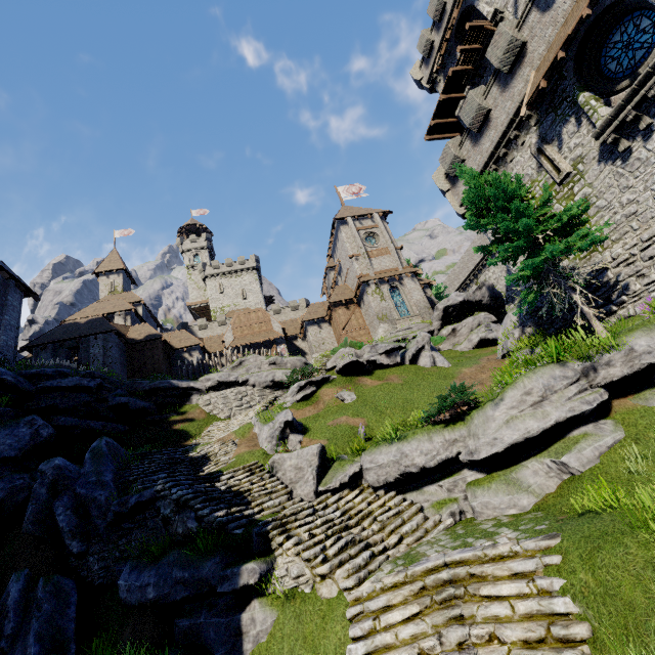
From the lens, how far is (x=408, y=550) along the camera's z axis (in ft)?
26.5

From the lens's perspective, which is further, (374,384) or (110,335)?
(110,335)

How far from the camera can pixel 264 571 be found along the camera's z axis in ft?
26.8

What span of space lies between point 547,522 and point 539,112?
18.0 meters

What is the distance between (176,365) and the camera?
34281 millimetres

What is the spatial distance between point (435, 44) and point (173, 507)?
3797cm

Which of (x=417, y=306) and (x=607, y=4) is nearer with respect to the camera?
(x=607, y=4)

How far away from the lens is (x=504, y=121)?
1738cm

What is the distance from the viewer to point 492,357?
2184 cm

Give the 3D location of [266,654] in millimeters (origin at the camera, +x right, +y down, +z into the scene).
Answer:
(-1323, 7102, 7113)

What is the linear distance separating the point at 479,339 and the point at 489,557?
2125cm

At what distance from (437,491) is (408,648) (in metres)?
4.97

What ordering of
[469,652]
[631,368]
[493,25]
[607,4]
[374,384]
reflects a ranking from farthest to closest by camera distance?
[493,25]
[374,384]
[607,4]
[631,368]
[469,652]

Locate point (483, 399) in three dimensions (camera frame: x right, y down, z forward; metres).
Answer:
(5.00, 2.31, 10.50)

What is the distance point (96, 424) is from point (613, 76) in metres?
30.2

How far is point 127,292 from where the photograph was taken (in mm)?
42688

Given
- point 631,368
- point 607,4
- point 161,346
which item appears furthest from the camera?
point 161,346

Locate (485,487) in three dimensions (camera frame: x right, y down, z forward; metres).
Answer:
(4.24, 4.29, 8.78)

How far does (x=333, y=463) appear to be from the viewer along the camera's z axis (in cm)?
1245

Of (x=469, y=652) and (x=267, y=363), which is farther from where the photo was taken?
(x=267, y=363)

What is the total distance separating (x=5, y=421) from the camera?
15898 mm

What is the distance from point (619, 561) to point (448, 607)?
2.81 meters

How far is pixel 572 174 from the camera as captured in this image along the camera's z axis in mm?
15000
